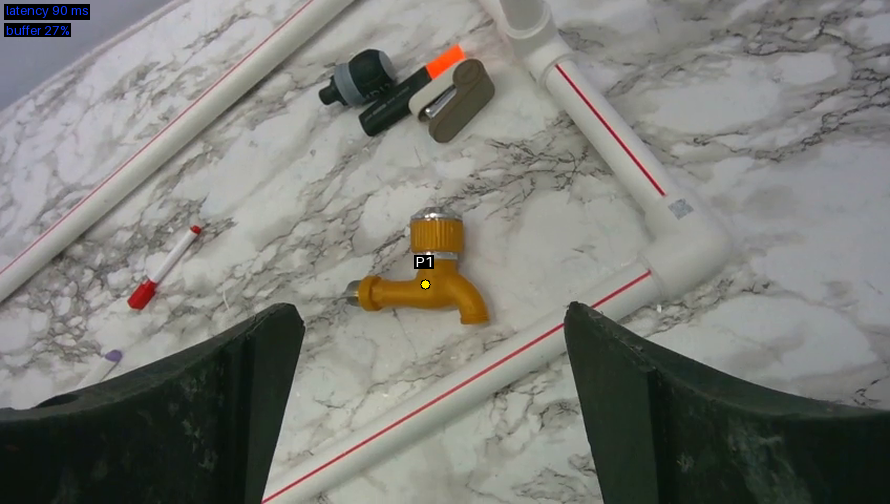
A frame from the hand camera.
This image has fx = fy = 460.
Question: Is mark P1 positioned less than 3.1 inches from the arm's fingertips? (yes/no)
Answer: No

